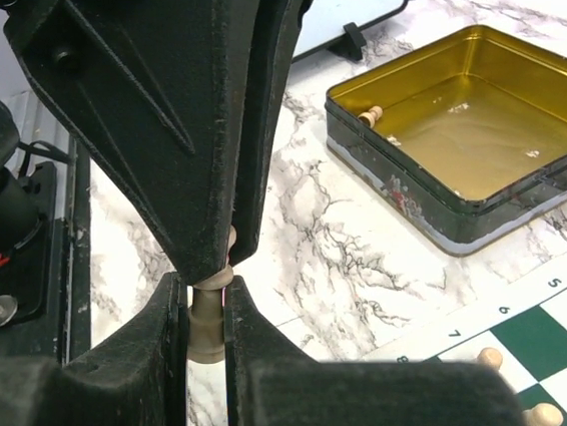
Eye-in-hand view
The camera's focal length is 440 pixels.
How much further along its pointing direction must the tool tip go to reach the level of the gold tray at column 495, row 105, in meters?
0.256 m
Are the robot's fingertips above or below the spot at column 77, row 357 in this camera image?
above
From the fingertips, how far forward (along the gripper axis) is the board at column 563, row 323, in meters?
0.041 m
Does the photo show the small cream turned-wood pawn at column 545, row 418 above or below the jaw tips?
below
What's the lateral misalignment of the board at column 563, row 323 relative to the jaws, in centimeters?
right: 20.9 cm
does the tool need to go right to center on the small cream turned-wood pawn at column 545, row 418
yes
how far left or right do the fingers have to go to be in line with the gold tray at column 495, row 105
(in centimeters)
right: 25.3 cm
